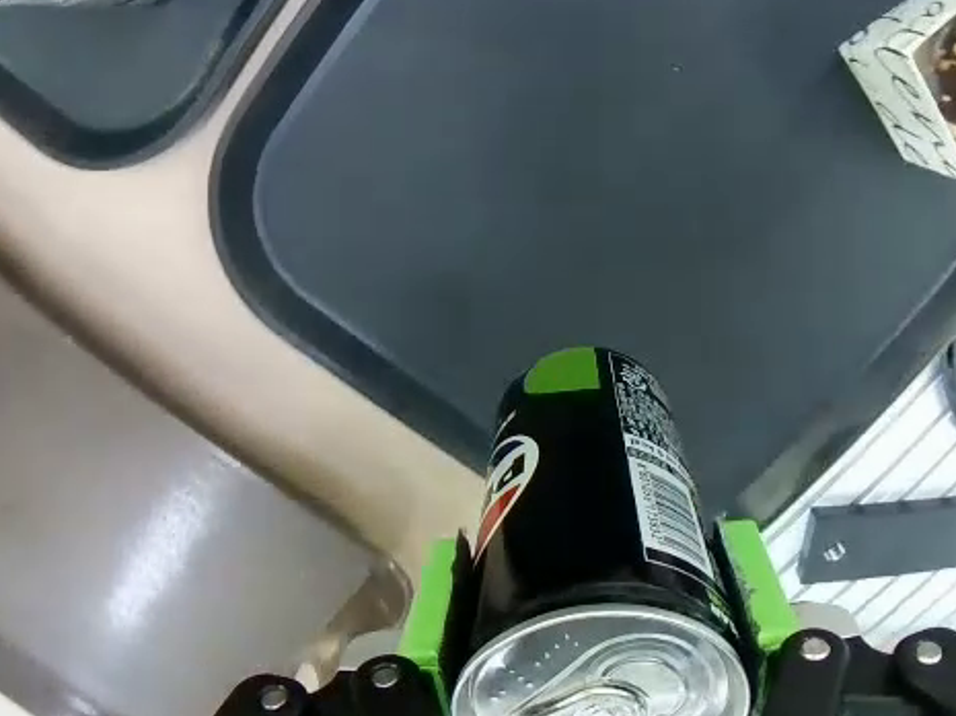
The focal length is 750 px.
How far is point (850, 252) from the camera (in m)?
0.270
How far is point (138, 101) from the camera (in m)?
0.244
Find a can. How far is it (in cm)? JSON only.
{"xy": [603, 686], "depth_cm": 10.6}
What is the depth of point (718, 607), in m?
0.110
